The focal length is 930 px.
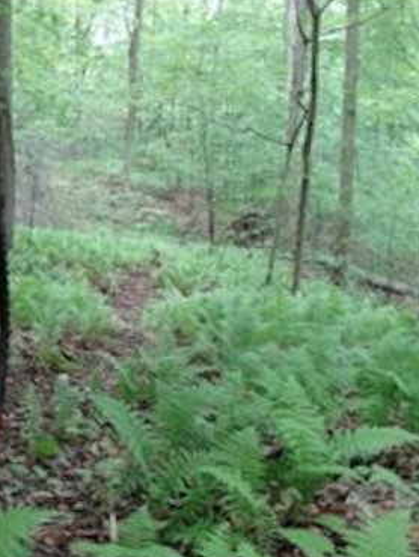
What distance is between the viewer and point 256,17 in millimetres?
24566

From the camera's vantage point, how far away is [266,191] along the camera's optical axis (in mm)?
20799

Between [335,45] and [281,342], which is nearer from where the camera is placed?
[281,342]

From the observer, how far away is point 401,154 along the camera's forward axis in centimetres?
2055

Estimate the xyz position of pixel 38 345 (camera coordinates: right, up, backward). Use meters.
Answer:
(-1.17, -0.46, -6.32)

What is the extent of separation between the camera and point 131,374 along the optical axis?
5.28 m

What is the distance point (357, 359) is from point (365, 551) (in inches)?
116

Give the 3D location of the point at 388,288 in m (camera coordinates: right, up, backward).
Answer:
(3.38, -0.19, -17.74)

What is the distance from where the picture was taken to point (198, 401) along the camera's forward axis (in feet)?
12.8

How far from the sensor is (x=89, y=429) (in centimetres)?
462

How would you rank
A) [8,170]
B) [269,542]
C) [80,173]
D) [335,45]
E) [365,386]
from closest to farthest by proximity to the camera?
[269,542] < [365,386] < [8,170] < [335,45] < [80,173]

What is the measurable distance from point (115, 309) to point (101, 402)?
6.62 m

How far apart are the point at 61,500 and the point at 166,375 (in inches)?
57.7

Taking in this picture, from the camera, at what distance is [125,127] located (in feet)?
100

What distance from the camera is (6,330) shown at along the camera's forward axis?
381cm

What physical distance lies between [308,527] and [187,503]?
1.46 feet

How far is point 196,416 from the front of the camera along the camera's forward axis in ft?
12.6

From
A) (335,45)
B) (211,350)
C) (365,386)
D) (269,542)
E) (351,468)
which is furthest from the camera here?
(335,45)

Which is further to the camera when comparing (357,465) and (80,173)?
(80,173)

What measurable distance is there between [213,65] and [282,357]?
17798 millimetres

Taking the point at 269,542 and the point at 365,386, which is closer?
the point at 269,542

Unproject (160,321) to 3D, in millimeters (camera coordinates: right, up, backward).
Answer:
(-436, -382, -8264)

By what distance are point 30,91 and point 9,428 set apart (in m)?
18.5
